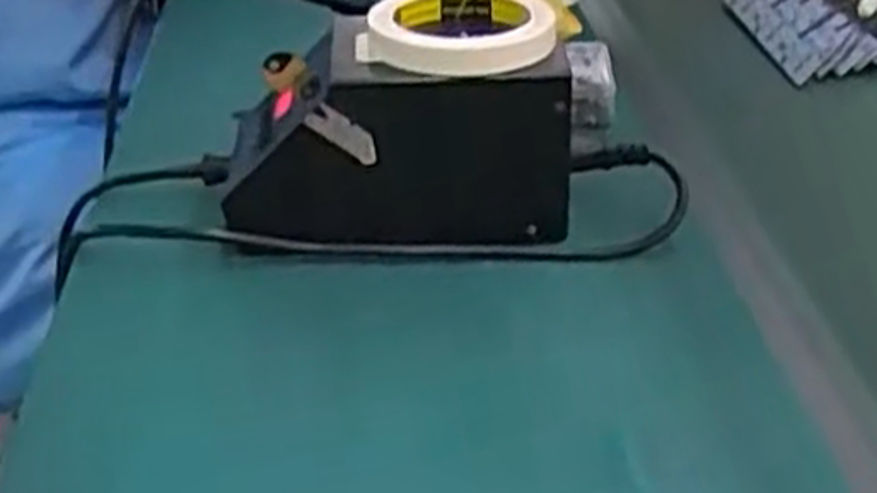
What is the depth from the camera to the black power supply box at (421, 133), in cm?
67.2
